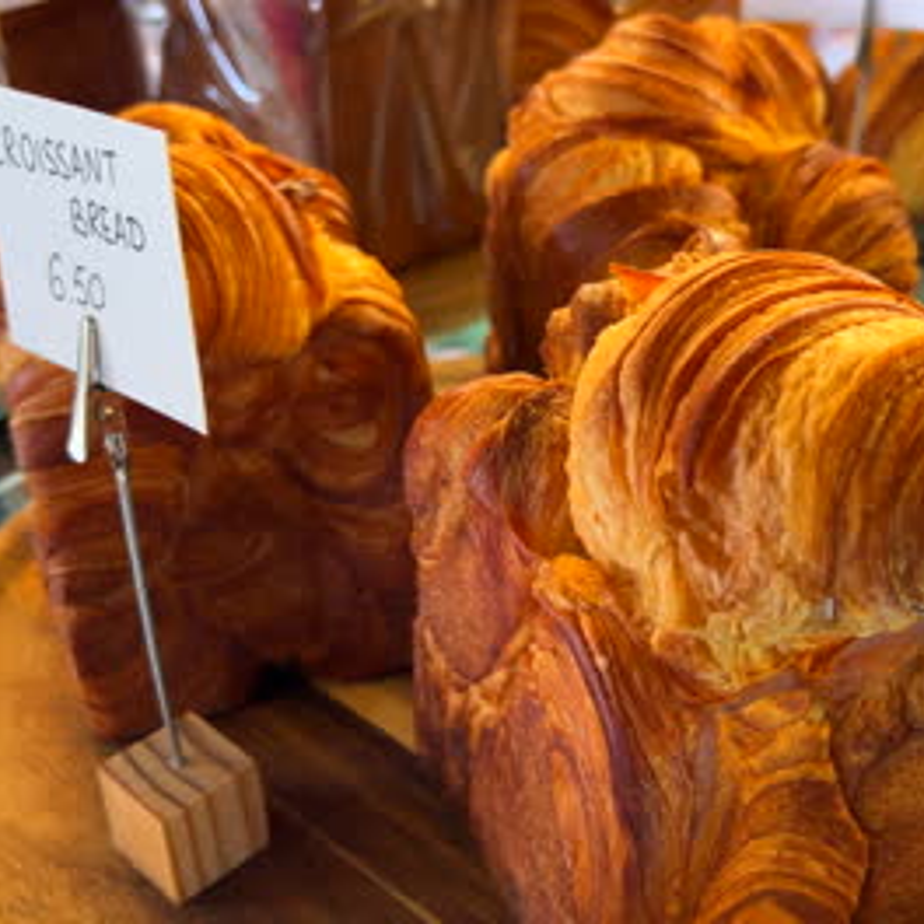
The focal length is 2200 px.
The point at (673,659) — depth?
It's roughly 396 mm from the lens.
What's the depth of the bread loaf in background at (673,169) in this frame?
I'd say 530 mm.
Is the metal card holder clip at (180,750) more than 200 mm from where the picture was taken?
yes
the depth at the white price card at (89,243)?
Approximately 431 mm.
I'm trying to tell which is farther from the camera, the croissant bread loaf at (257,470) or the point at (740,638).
The croissant bread loaf at (257,470) is the more distant one.
